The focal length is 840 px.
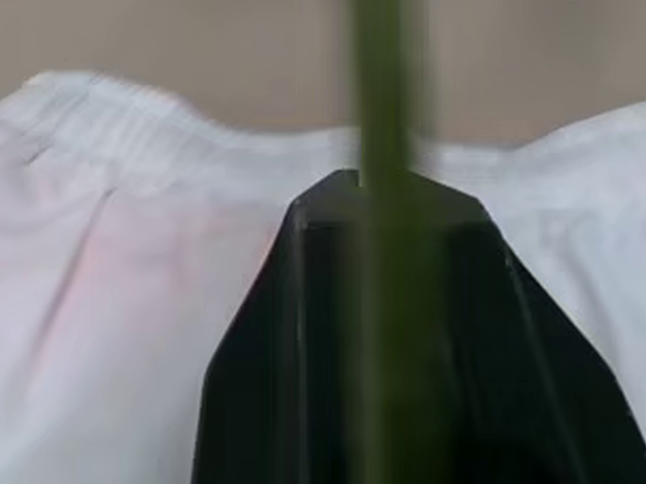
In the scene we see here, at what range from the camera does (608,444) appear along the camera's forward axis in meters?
0.066

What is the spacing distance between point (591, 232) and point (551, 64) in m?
0.085

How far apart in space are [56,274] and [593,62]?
0.618ft

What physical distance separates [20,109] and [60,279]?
0.168 feet

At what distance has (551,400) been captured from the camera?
0.067 m

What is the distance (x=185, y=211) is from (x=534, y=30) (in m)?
0.149

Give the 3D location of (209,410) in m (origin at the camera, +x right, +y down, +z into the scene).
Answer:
(-0.009, 0.014, 0.069)

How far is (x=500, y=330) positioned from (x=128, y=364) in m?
0.129

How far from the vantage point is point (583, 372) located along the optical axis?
70 mm

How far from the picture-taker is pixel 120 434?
17.8 cm

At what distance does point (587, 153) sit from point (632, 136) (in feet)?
0.042

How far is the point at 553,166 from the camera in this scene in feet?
0.727

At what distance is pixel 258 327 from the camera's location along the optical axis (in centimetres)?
7.4

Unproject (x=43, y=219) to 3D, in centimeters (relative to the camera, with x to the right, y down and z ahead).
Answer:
(-6.8, -0.5, 19.9)

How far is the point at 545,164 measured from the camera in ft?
0.728

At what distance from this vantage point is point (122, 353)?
0.187 meters

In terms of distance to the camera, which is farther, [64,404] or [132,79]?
[132,79]

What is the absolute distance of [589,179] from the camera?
22.0cm

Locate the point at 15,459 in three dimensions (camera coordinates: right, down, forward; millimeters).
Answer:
(-64, 45, 176)
